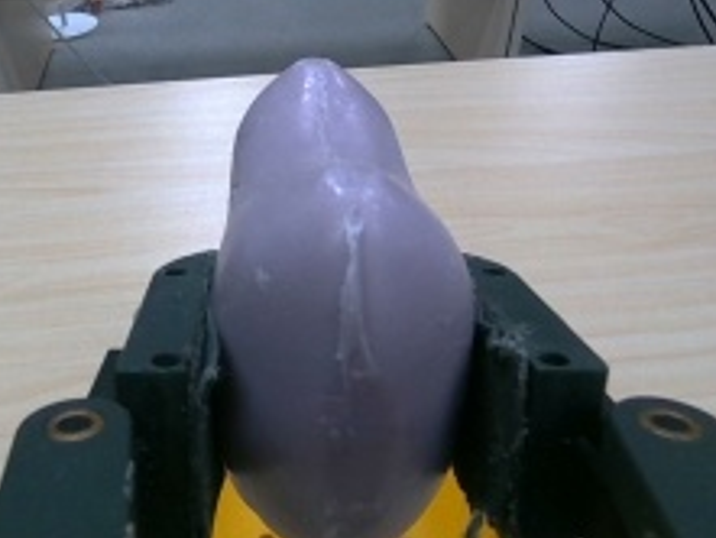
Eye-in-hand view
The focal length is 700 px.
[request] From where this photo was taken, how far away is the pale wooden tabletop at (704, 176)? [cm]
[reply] That's 34.1 centimeters.
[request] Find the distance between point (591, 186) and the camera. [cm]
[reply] Around 32.9 centimeters.
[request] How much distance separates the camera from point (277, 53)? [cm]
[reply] Its depth is about 229.0 centimeters.
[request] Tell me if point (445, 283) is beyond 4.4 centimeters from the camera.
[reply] Yes
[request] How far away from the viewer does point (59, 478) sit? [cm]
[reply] Maybe 5.9 centimeters.
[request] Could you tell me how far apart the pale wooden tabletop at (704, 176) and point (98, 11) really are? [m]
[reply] Straight line: 2.654 meters.
